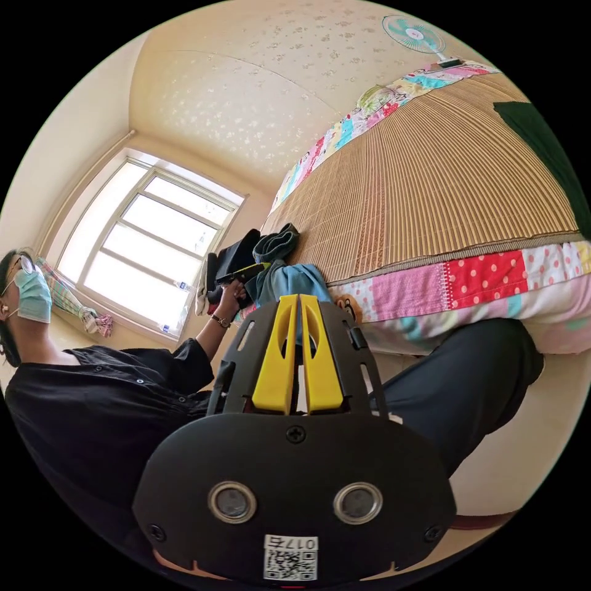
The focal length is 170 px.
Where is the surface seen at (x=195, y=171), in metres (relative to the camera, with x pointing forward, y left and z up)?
(1.638, 1.295, 1.720)

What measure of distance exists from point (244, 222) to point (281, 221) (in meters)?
1.182

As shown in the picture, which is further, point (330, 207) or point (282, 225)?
point (282, 225)

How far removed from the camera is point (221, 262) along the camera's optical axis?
896 mm

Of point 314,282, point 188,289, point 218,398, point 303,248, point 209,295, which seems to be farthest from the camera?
point 188,289

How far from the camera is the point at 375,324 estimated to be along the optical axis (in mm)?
283

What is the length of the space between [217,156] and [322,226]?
2.300 meters

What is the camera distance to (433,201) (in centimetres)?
20.8

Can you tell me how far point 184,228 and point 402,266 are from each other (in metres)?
2.345

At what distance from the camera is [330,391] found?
62mm

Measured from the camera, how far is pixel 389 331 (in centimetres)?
27.8

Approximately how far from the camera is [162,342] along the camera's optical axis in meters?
1.433

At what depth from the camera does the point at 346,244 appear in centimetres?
38.7

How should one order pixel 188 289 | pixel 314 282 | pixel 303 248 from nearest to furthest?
pixel 314 282 < pixel 303 248 < pixel 188 289

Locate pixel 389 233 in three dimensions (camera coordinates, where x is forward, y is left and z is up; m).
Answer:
(0.275, -0.176, 0.129)

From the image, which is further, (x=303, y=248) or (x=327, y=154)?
(x=327, y=154)

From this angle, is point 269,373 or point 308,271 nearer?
point 269,373

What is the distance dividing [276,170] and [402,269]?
2263 mm

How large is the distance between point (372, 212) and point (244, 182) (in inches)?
92.48

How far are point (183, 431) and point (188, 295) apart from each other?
6.513ft

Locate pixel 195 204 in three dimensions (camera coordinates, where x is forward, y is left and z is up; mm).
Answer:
(1869, 1328, 1319)

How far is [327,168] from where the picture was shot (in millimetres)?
724

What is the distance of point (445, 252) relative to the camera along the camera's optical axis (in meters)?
0.173
